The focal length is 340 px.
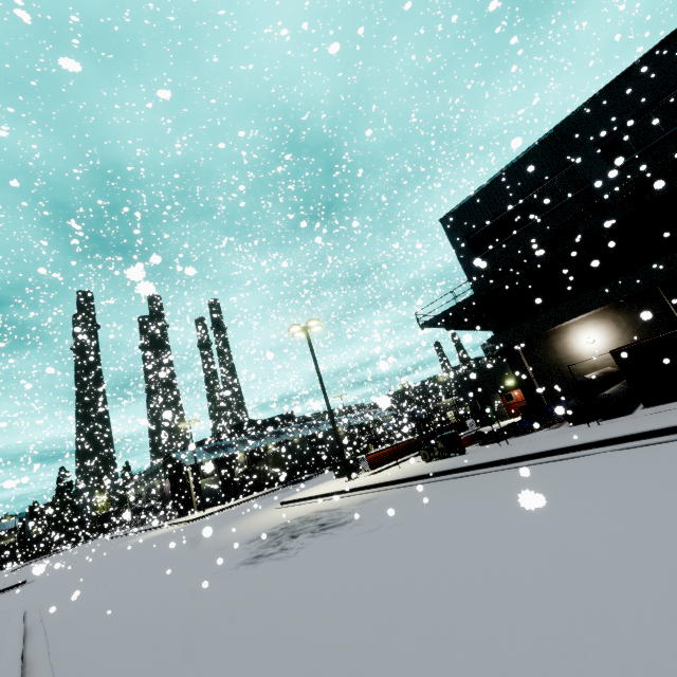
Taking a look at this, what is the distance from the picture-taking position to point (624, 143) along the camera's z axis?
17.4 m

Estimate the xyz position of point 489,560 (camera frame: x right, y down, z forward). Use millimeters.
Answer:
(2150, 3161, 4828)

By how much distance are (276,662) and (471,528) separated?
4.01 metres

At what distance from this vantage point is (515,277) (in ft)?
59.6

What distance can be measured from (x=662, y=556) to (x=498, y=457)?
26.1ft

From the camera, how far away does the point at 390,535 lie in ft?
24.7

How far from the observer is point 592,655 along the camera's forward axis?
2.66m

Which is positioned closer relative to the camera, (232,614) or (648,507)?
(648,507)

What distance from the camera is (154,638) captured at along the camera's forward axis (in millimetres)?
6012

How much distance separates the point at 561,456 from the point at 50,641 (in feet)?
44.6

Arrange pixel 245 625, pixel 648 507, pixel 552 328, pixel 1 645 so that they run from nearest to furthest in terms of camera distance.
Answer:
pixel 648 507
pixel 245 625
pixel 1 645
pixel 552 328

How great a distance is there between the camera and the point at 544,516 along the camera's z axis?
579cm

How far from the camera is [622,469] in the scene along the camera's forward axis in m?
6.93

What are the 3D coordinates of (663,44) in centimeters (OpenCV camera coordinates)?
(1554, -1402, 1617)

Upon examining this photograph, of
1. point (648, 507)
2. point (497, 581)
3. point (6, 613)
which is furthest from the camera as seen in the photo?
point (6, 613)

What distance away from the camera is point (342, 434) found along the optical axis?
235 feet

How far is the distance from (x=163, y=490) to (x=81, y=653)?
47729 millimetres

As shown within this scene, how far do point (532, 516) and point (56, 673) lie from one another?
8744 mm

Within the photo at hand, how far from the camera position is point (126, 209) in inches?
400

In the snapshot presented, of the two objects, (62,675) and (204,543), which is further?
(204,543)

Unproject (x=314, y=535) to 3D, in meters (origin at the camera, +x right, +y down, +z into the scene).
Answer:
(-0.70, 5.80, 9.95)

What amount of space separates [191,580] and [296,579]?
15.2ft
